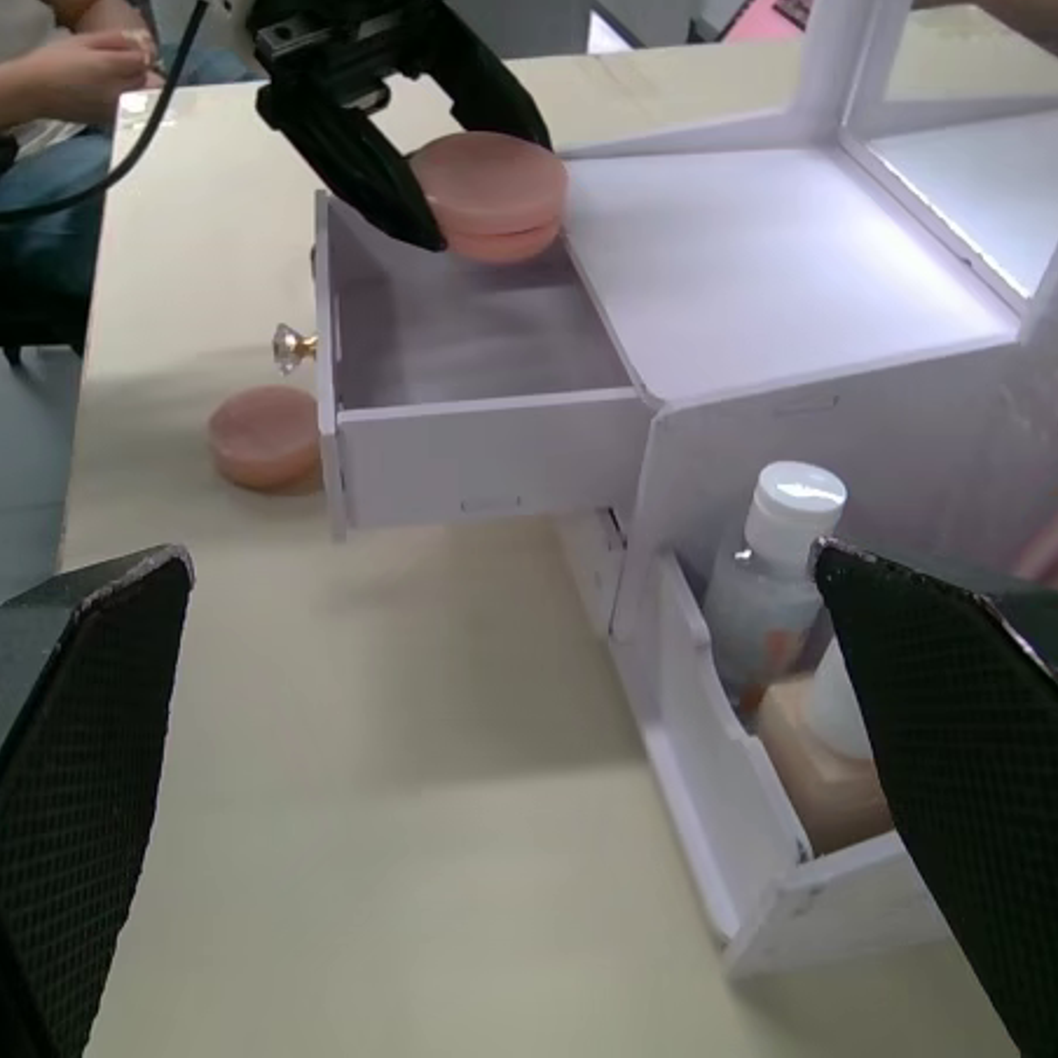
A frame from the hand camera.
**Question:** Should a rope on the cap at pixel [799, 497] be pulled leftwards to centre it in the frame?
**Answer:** yes

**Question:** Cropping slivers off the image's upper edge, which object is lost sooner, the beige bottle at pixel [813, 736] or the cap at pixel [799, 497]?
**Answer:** the cap

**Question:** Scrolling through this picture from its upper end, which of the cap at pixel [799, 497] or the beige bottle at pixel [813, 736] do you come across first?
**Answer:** the cap

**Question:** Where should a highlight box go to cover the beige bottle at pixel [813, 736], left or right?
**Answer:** right

